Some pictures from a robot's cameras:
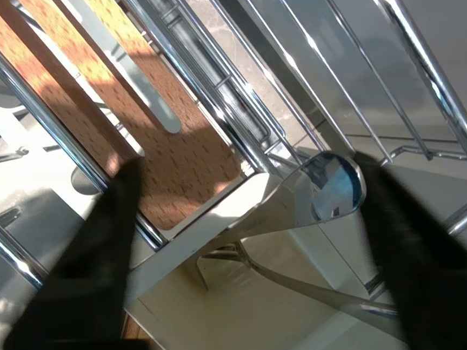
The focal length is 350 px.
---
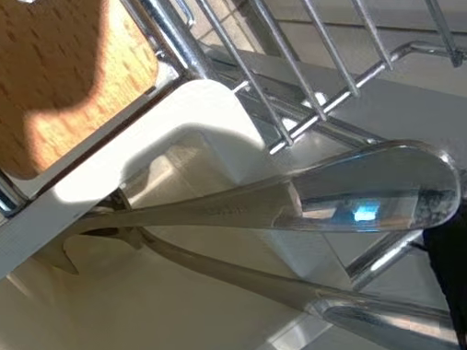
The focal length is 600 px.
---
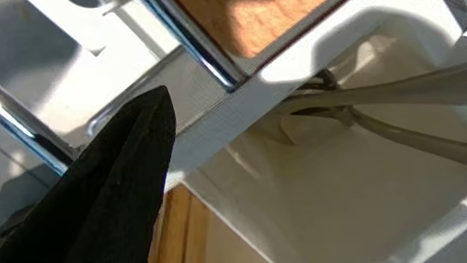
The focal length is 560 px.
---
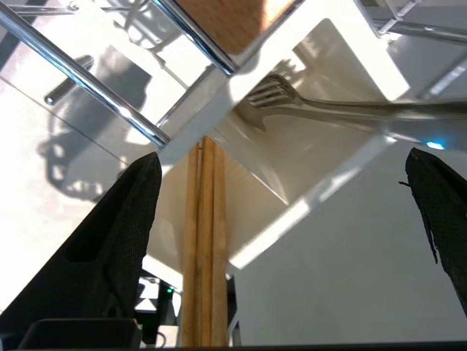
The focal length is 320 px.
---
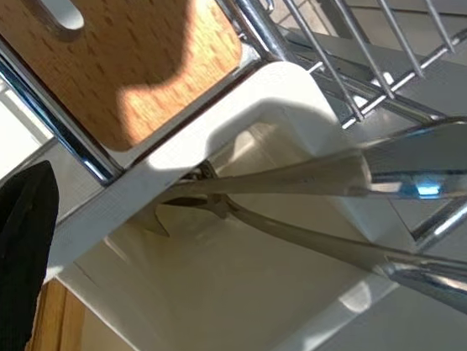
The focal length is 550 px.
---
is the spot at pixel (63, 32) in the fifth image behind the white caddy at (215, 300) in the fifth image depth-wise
No
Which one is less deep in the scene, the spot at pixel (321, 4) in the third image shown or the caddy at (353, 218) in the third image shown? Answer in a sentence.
Of the spot at pixel (321, 4) in the third image shown and the caddy at (353, 218) in the third image shown, the shallower in depth is the spot at pixel (321, 4) in the third image shown.
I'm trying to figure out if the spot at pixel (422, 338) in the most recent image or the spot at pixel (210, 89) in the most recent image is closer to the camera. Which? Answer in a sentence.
Comparing the spot at pixel (422, 338) in the most recent image with the spot at pixel (210, 89) in the most recent image, the nearer to the camera is the spot at pixel (210, 89) in the most recent image.
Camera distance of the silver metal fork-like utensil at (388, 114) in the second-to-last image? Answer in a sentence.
From where the picture was taken, the silver metal fork-like utensil at (388, 114) in the second-to-last image is about 5.8 in away.
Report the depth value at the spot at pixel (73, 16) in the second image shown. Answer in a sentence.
The estimated depth of the spot at pixel (73, 16) in the second image shown from the camera is 5.0 in.
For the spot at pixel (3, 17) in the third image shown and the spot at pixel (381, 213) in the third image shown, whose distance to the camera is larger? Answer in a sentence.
As for the spot at pixel (3, 17) in the third image shown and the spot at pixel (381, 213) in the third image shown, the farther away is the spot at pixel (3, 17) in the third image shown.
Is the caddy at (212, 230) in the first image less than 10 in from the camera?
Yes
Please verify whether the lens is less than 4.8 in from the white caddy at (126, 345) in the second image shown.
No
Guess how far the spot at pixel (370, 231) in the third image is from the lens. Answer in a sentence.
Along the camera's viewing axis, the spot at pixel (370, 231) in the third image is 6.9 in out.
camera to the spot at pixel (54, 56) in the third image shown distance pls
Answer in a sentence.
The camera is separated from the spot at pixel (54, 56) in the third image shown by 28.4 in.
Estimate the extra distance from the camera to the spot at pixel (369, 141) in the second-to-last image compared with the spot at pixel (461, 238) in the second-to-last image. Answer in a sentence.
Along the optical axis, the spot at pixel (369, 141) in the second-to-last image is offset behind the spot at pixel (461, 238) in the second-to-last image by 2.9 in.
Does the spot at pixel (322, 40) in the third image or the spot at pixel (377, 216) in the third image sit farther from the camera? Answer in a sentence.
Of the spot at pixel (322, 40) in the third image and the spot at pixel (377, 216) in the third image, the one with the larger depth is the spot at pixel (377, 216) in the third image.
